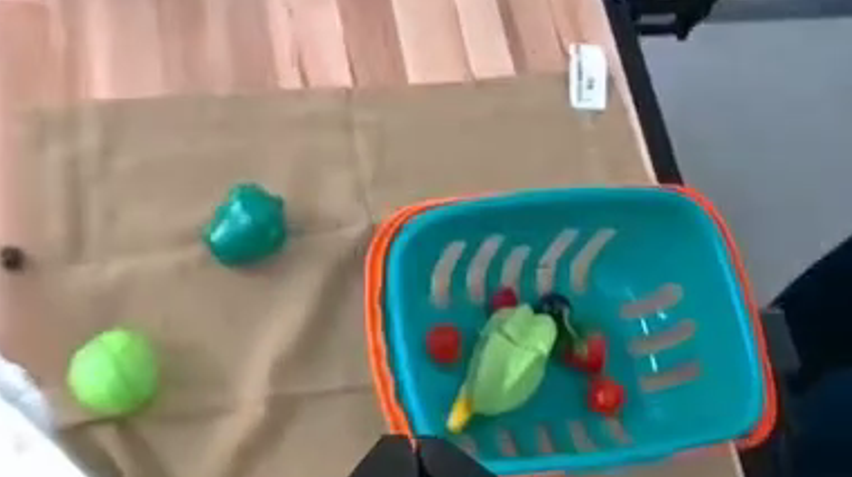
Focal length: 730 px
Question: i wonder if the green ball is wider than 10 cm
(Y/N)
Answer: N.

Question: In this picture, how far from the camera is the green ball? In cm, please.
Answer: Somewhere near 42.4 cm.

